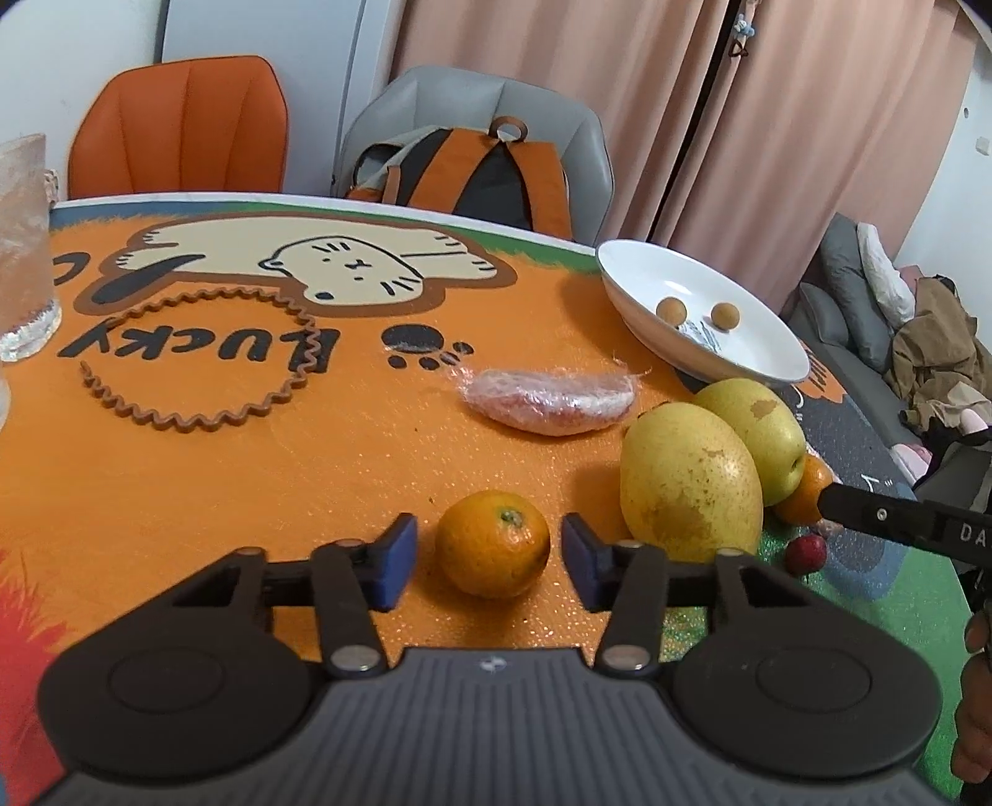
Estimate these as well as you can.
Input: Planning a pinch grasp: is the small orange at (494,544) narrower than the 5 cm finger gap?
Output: Yes.
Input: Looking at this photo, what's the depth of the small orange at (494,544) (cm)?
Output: Approx. 13.5 cm.
